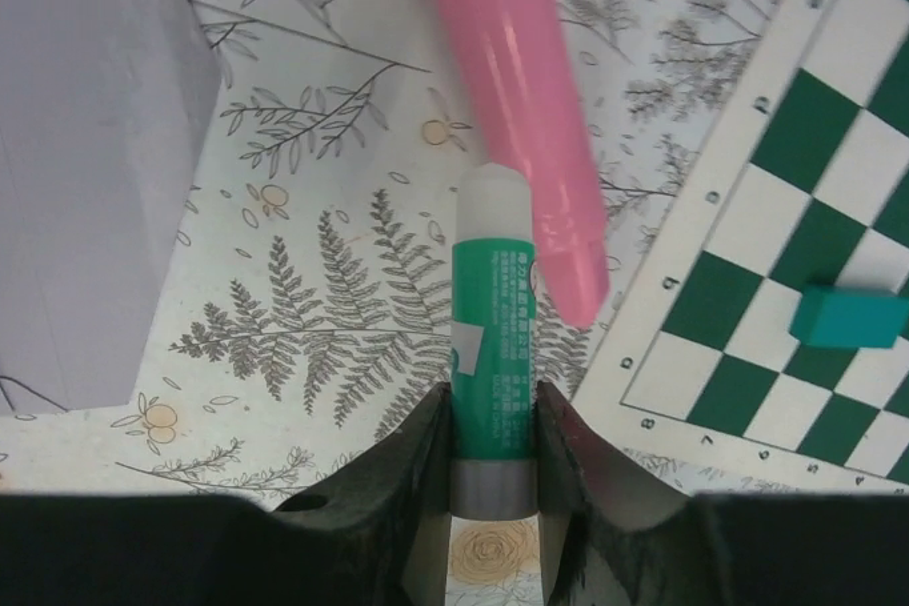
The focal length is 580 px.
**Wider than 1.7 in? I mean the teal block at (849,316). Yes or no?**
no

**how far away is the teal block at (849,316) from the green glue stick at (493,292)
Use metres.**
0.198 m

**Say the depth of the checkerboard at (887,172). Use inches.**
9.5 in

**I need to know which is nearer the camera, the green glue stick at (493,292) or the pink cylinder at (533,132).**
the green glue stick

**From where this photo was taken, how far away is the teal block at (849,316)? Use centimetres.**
25.0 cm

